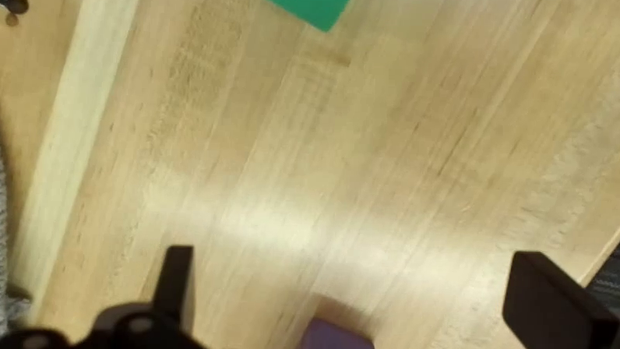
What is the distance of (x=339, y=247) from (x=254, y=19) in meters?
0.124

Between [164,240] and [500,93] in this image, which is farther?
[164,240]

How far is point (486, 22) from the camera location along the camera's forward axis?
0.271m

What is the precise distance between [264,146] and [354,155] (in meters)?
0.046

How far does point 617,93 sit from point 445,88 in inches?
2.95

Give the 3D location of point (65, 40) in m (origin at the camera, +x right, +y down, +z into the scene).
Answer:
(-0.124, -0.068, 0.281)

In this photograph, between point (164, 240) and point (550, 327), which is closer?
point (550, 327)

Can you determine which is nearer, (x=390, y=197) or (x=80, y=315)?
(x=390, y=197)

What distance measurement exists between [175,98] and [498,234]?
0.580 ft

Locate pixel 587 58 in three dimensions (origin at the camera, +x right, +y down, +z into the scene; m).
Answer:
(0.123, -0.051, 0.273)

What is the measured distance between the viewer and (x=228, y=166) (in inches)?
11.63

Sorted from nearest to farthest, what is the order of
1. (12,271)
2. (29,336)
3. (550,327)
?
(29,336) → (550,327) → (12,271)

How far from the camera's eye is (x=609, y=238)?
0.296 m

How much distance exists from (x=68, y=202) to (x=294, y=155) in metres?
0.130

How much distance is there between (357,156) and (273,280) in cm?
8.3

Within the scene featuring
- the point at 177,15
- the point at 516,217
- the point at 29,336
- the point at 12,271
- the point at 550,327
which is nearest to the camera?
the point at 29,336

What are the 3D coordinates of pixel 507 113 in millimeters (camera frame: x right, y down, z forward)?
(91, -28, 281)

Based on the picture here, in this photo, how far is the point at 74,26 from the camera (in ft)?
0.916

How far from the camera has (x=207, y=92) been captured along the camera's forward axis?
285 mm

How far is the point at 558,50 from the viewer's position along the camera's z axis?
273 mm

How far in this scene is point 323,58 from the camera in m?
0.278

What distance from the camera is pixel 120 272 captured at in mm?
317

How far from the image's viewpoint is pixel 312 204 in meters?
0.299
